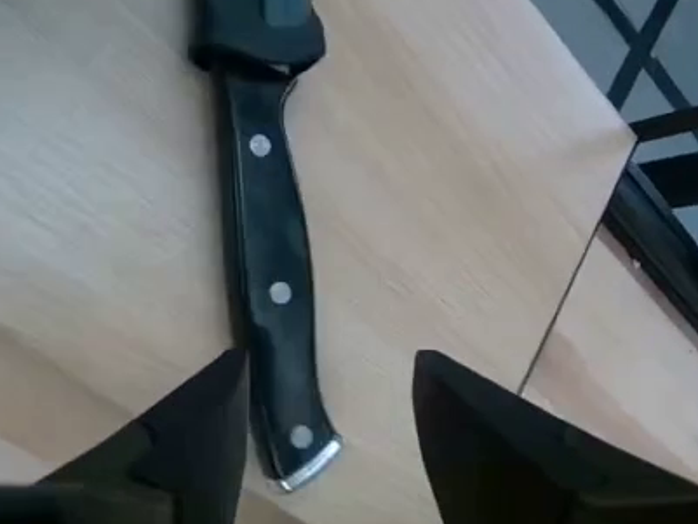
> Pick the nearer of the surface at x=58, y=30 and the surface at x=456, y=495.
The surface at x=456, y=495
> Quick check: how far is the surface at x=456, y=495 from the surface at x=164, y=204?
About 9.8 centimeters
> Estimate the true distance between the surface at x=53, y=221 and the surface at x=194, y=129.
About 4.3 centimeters
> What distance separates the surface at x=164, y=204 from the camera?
About 14.2 centimeters
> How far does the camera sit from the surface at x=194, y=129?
About 14.7 centimeters
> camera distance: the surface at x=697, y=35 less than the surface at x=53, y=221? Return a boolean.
False
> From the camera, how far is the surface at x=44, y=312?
About 12.6 centimeters
